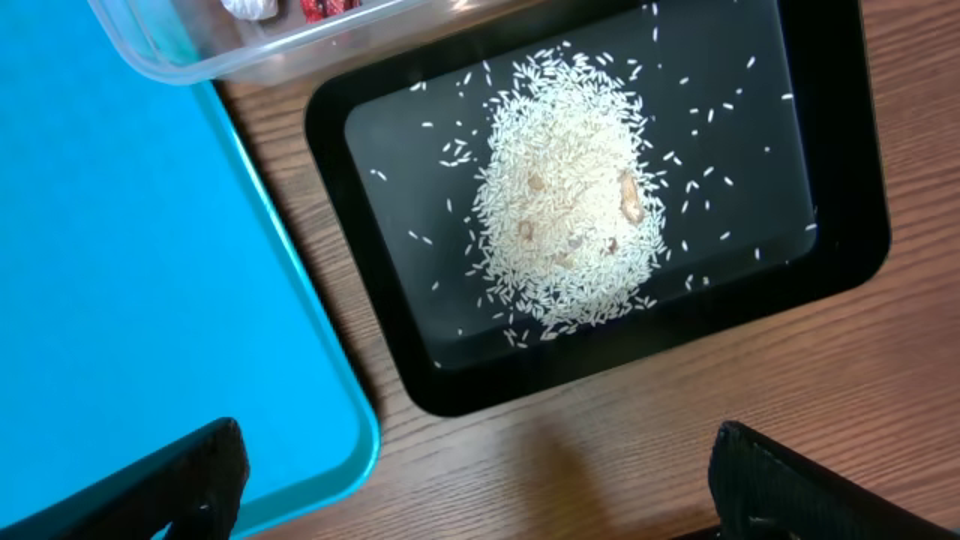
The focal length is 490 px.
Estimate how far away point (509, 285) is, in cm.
29.0
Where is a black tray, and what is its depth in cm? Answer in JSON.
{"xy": [807, 180], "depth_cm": 28.4}
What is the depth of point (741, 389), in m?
0.311
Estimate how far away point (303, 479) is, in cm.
31.3
